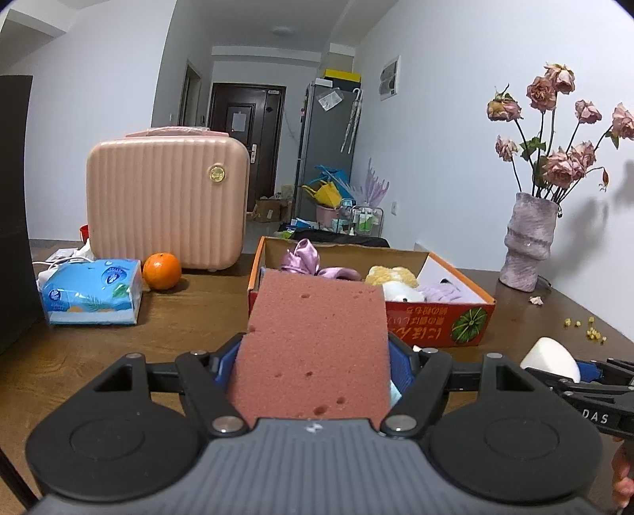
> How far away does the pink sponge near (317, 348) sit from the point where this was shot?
The depth is 5.0 in.
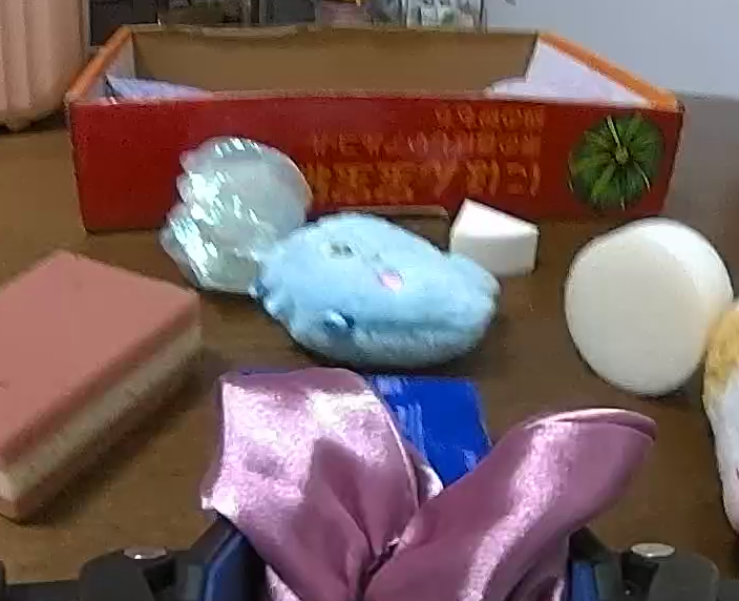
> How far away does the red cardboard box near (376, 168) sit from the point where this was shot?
The depth is 15.6 in.
